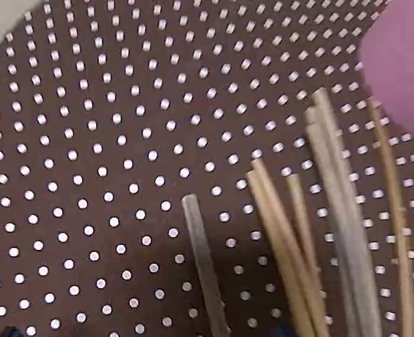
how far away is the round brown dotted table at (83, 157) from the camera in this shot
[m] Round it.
0.18
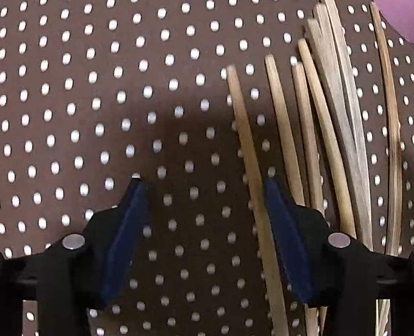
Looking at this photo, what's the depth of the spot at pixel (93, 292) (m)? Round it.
0.07
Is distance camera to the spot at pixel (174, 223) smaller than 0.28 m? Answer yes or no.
Yes
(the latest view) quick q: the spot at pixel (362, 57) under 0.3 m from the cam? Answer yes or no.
Yes
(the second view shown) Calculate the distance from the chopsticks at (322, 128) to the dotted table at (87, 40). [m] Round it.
0.12
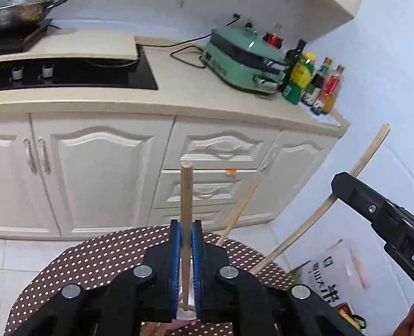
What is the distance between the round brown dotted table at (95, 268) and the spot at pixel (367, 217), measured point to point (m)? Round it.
0.36
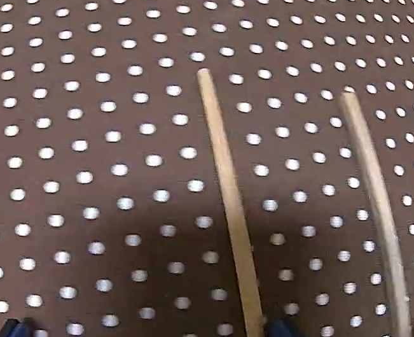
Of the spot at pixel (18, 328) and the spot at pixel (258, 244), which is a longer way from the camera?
spot at pixel (258, 244)
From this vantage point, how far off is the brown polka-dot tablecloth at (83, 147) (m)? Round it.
0.13
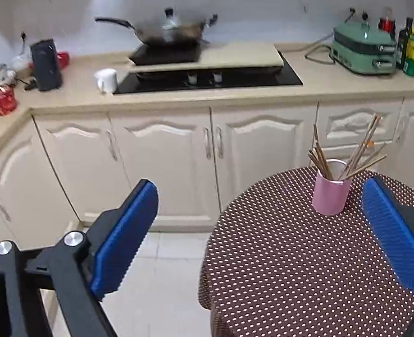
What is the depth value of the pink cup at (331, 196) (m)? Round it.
0.56
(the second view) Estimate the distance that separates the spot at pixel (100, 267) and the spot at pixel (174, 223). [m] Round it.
0.06
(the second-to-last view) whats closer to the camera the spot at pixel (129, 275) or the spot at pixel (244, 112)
spot at pixel (129, 275)
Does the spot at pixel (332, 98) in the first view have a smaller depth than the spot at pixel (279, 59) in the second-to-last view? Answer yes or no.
No
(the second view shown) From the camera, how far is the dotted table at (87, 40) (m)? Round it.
0.12
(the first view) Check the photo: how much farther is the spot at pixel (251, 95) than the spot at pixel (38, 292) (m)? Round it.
0.05
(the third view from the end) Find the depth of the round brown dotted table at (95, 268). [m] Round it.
0.31
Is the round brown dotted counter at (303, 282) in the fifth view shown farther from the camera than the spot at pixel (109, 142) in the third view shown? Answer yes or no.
No
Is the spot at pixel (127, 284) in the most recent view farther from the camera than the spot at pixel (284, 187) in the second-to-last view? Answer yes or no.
Yes
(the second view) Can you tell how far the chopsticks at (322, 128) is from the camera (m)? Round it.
0.13
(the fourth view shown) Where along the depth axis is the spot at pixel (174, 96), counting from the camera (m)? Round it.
0.14
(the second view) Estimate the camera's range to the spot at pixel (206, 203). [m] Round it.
0.13
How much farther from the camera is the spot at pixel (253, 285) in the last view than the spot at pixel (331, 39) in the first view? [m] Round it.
0.27
